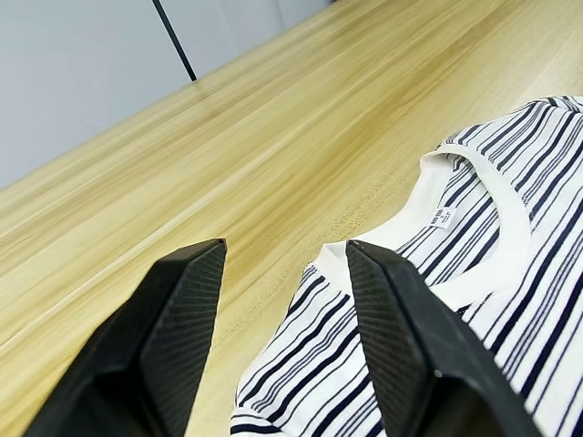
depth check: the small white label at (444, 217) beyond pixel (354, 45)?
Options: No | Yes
No
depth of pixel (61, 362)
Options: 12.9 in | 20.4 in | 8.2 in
8.2 in
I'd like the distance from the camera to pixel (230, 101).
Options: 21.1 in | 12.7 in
21.1 in
